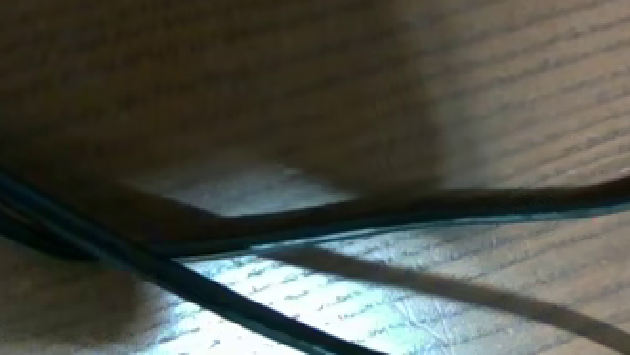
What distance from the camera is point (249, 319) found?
4.44 inches

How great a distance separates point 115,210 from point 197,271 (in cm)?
1.7

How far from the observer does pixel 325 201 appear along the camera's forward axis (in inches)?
4.39

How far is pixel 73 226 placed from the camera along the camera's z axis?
101 mm

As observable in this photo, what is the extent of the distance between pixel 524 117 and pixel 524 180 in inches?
0.50

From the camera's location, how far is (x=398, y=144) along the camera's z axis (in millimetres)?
111

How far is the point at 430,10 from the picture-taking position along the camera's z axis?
0.11 metres

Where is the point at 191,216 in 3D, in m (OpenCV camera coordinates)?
(-0.020, 0.007, 0.107)

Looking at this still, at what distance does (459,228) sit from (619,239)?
0.04 metres

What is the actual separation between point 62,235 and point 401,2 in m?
0.07

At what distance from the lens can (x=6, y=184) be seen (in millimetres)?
98

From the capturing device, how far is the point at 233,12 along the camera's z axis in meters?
0.10

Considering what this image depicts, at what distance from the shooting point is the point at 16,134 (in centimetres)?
9.8

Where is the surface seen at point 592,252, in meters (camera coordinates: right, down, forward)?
(0.060, 0.016, 0.128)

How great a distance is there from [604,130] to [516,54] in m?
0.03

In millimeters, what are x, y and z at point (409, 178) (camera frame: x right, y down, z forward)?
(18, 0, 114)

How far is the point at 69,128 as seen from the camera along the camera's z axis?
99mm

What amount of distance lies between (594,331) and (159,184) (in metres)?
0.10
